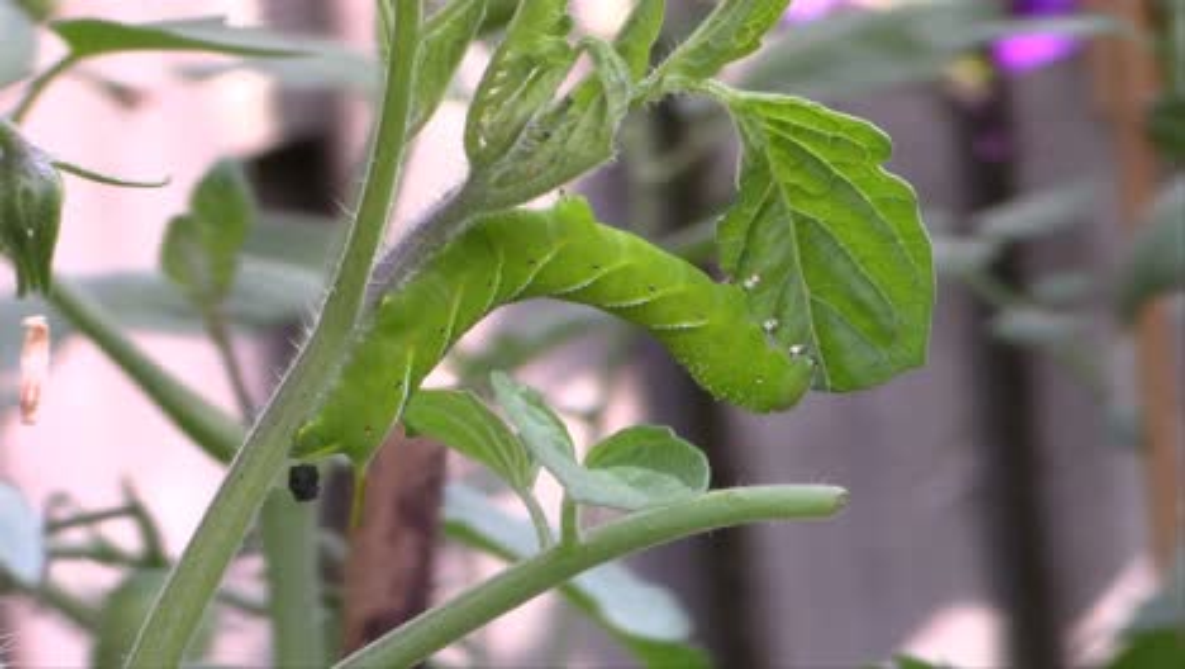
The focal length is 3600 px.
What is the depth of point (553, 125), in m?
0.41
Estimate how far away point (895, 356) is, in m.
0.46
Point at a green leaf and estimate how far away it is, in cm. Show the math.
Position in the image: (826, 242)
Endpoints: (765, 95), (884, 378)
Size in the image = sqrt((884 - 765)**2 + (378 - 95)**2) = 307 px
Physical size ~ 3.9 cm
Distance = focal length * physical size / size in the image = 3600 * 3.9 / 307 = 45.7 cm
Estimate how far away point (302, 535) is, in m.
0.57
